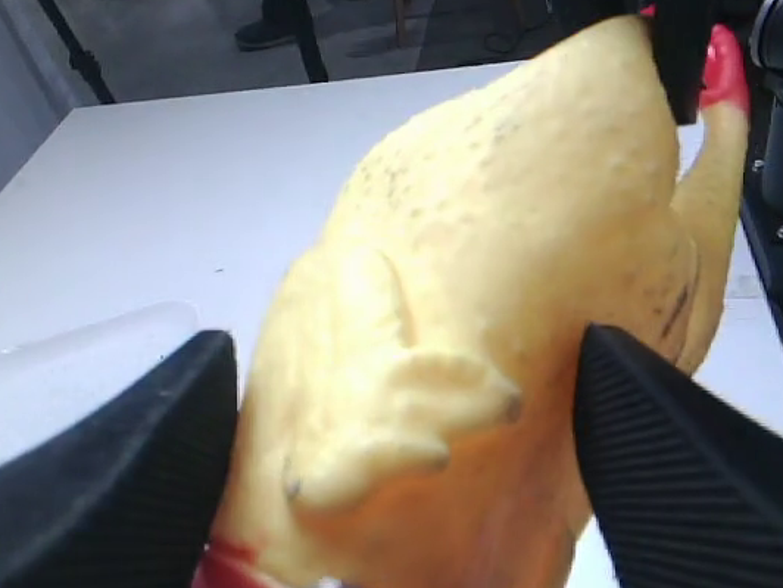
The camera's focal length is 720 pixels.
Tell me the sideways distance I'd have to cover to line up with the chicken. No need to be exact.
1 mm to the left
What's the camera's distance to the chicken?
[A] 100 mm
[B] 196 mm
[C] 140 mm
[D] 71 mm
A
